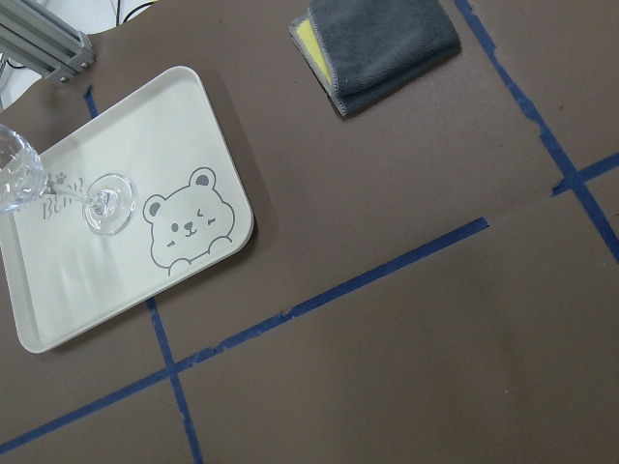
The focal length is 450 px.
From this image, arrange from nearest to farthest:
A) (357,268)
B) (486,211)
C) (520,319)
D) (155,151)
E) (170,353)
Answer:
1. (520,319)
2. (486,211)
3. (357,268)
4. (170,353)
5. (155,151)

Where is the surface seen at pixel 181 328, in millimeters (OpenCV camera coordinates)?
(-127, 96, 440)

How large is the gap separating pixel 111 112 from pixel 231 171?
176mm

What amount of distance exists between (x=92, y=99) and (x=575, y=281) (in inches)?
21.11

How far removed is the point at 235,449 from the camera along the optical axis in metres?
0.401

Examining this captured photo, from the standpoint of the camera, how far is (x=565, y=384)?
0.327 meters

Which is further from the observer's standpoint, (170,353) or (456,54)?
(170,353)

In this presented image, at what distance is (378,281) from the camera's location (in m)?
0.384

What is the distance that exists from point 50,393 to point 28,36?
0.385 metres

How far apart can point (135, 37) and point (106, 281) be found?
0.943 ft

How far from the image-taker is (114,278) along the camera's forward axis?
475mm

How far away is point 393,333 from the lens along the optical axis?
14.68 inches

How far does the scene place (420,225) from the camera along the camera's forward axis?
0.381 metres

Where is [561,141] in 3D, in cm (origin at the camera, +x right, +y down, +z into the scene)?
(20.0, -7.1, 35.6)

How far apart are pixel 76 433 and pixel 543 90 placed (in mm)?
549

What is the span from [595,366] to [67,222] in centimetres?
53.1

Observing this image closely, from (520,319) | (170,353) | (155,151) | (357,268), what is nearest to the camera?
(520,319)

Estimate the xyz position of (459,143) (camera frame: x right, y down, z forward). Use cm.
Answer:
(12.7, -7.4, 38.2)

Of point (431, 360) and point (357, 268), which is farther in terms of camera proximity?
point (357, 268)

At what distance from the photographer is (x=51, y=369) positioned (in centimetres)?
48.5

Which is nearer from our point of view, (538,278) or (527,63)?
(538,278)

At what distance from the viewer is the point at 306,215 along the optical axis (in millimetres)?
417

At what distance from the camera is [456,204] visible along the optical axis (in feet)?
1.228
